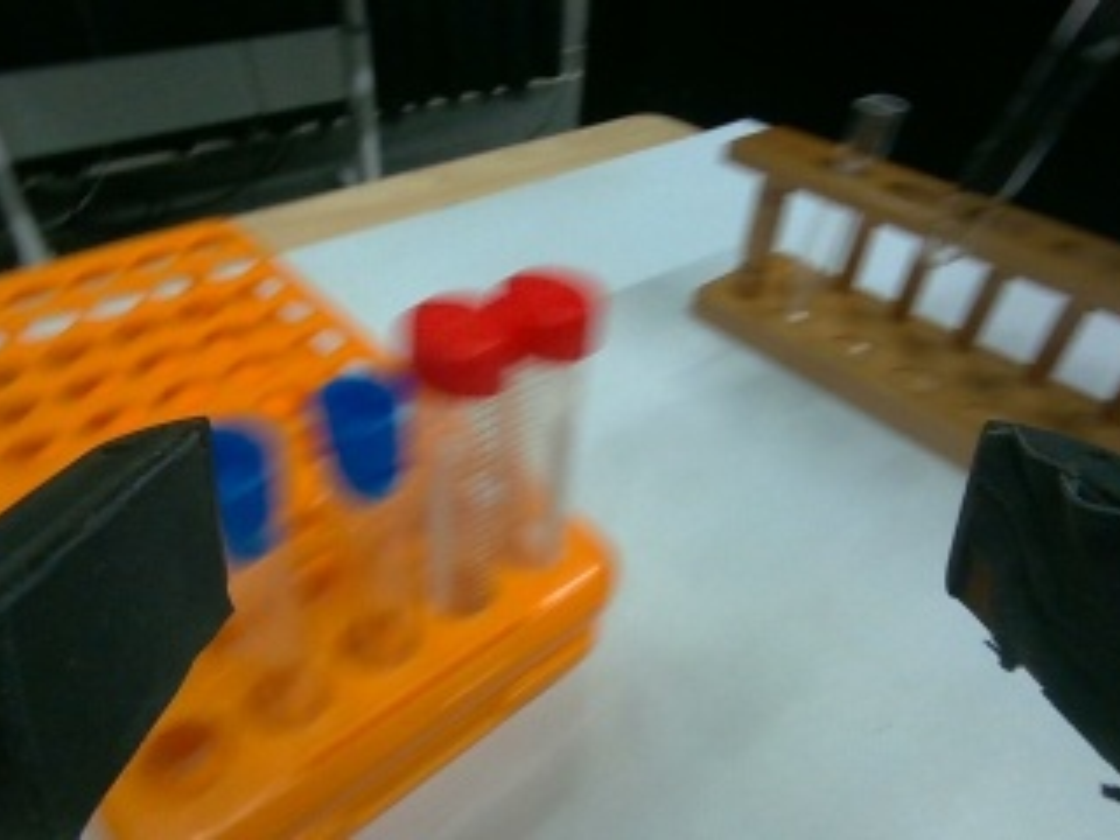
After a quarter turn to the left, which edge would the orange rack @ [166, 327] be closer to, the top or bottom?
A) bottom
B) top
=> A)
With x growing to the right, is centre_x minus the blue cap @ [358, 400]'s x less than zero?
A) yes
B) no
=> B)
Looking at this photo directly, which side of the picture is the wooden rack @ [904, 365] on, right or left?
A) left
B) right
=> B)
